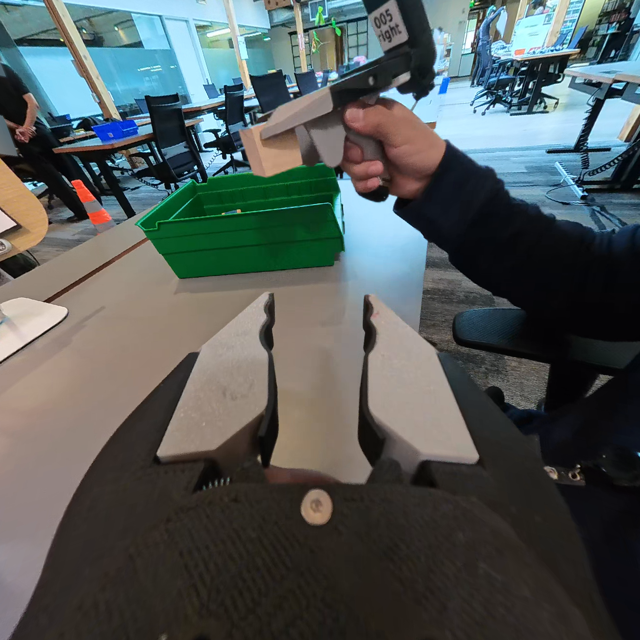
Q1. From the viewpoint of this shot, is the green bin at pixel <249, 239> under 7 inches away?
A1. no

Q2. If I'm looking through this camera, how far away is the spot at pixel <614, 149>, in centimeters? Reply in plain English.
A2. The spot at pixel <614, 149> is at a depth of 279.8 centimeters.

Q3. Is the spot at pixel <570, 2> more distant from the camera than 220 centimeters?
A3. yes

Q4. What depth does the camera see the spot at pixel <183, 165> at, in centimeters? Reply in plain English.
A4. Along the camera's viewing axis, the spot at pixel <183, 165> is 279.8 centimeters out.

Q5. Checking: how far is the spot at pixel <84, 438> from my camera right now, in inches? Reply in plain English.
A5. The range from the camera to the spot at pixel <84, 438> is 10.1 inches.

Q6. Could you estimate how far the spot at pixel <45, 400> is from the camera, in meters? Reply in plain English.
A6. The z-distance from the camera to the spot at pixel <45, 400> is 0.296 meters.

